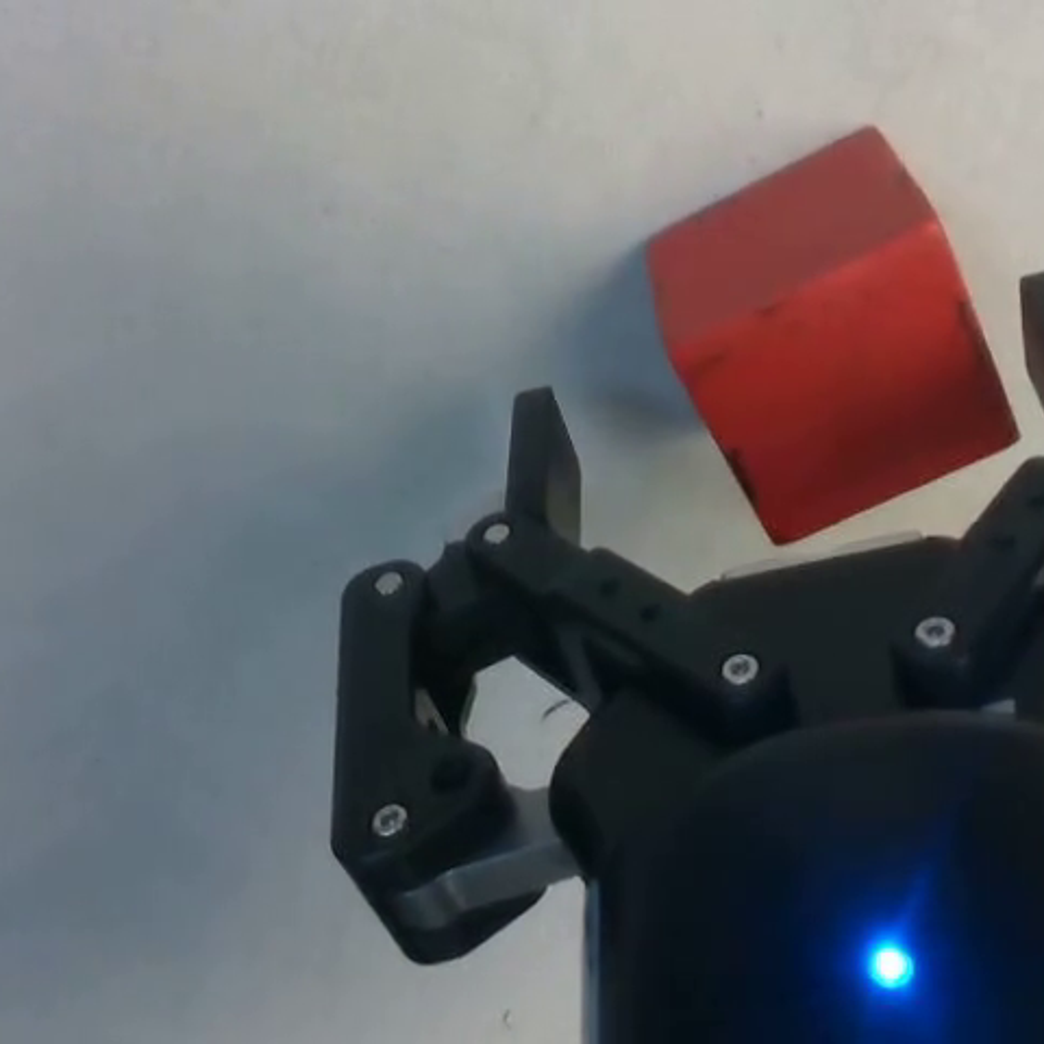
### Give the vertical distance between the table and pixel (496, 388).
0.0 cm.

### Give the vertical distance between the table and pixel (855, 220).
3.5 cm.

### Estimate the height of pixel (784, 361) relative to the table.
5.1 cm.

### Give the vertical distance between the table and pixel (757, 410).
5.1 cm.

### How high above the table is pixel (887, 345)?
5.1 cm.

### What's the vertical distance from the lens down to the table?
25.3 cm.

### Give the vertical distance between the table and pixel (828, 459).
5.1 cm.

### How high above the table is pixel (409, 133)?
0.0 cm.

